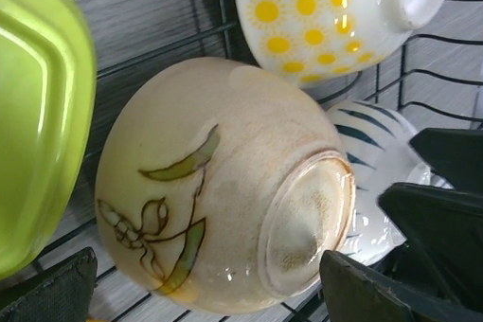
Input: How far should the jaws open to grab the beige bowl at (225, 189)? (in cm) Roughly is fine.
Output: The beige bowl at (225, 189): about 11 cm.
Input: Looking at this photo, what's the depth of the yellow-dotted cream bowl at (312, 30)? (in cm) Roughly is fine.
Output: Around 16 cm.
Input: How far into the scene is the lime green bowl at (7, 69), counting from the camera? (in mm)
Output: The lime green bowl at (7, 69) sits about 75 mm away.
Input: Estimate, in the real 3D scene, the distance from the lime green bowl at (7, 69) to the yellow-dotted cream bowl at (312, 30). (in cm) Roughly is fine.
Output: Approximately 12 cm.
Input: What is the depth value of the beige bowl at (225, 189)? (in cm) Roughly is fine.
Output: About 12 cm from the camera.
